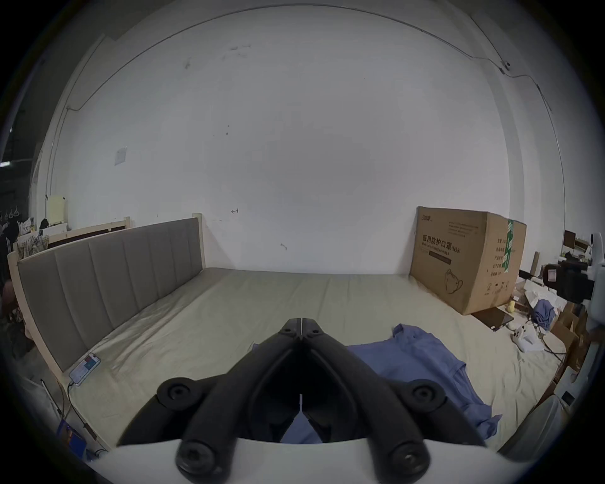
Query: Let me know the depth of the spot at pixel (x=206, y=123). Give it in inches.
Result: Close to 38.5in.
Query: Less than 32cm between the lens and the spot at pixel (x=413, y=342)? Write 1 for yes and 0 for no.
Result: 0
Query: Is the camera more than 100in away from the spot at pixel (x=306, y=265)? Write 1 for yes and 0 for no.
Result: 0
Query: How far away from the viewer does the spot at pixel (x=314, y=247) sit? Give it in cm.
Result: Looks like 115.1cm.
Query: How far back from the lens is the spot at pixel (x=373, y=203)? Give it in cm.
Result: The camera is 108.6cm from the spot at pixel (x=373, y=203).
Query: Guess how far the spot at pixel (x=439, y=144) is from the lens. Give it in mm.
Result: 960mm from the camera.
